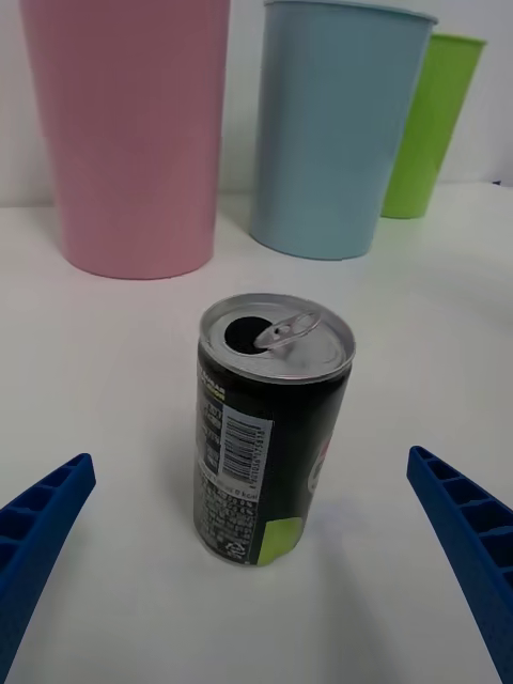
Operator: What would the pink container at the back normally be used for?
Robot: Holding trash
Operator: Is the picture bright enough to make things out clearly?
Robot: Yes, the scene is evenly lit and easy to see, though the fine print is a bit soft.
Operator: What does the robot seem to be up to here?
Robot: Probably reaching to grasp a drink can
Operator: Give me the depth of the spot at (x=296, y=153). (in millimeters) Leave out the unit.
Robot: 415
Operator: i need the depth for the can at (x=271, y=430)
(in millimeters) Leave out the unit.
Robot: 130
